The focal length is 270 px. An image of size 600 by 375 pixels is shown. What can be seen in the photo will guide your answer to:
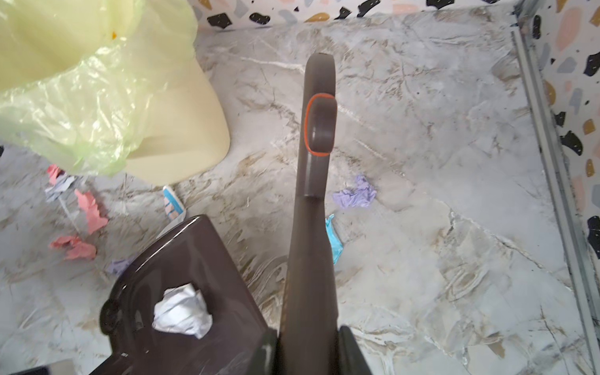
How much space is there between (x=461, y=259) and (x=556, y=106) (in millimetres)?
343

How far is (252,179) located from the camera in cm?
49.9

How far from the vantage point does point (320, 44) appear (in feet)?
1.897

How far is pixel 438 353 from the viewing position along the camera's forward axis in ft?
1.174

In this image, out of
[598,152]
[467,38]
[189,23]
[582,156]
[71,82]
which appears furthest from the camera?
[467,38]

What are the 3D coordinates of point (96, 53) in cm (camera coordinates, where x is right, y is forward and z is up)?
(-19.8, 26.7, 12.3)

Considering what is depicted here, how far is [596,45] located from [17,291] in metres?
1.068

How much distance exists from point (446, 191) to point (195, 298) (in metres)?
0.389

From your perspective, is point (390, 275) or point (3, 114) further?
point (390, 275)

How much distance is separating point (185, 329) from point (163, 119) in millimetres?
245

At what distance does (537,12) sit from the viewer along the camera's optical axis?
0.530m

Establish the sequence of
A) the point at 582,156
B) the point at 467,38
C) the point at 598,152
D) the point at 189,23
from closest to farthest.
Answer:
1. the point at 189,23
2. the point at 598,152
3. the point at 582,156
4. the point at 467,38

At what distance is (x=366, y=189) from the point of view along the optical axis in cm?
43.3

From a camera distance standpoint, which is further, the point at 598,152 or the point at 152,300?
the point at 598,152

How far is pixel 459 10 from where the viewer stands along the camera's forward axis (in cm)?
54.2

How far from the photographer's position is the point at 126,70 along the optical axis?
28.2 centimetres

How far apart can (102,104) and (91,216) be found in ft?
1.100

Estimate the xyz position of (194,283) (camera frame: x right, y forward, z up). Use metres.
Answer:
(-0.110, 0.282, -0.094)

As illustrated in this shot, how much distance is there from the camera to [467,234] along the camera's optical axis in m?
0.400

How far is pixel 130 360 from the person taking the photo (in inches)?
10.61

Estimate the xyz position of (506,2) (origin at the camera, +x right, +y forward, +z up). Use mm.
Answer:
(428, 541, 357)

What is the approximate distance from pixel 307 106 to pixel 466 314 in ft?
1.261

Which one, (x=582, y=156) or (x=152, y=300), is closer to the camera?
(x=152, y=300)
